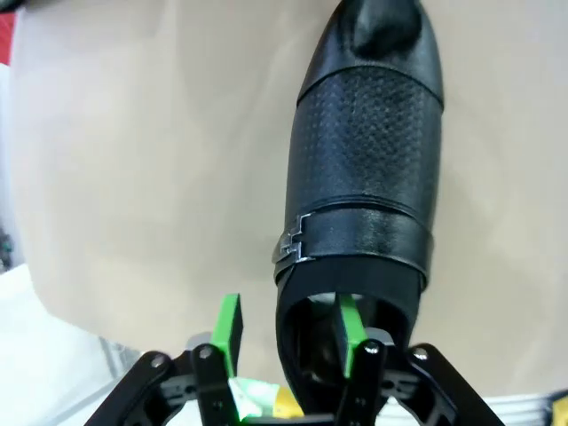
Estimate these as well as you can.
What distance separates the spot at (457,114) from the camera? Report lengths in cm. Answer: 18.4 cm
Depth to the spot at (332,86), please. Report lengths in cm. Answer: 15.8 cm
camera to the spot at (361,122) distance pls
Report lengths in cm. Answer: 14.8 cm
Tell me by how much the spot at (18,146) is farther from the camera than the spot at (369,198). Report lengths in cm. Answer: 13.0 cm
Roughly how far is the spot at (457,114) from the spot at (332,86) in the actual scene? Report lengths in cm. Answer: 9.3 cm
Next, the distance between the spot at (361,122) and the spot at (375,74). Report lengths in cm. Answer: 2.8 cm
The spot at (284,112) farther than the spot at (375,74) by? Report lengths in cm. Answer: 5.9 cm
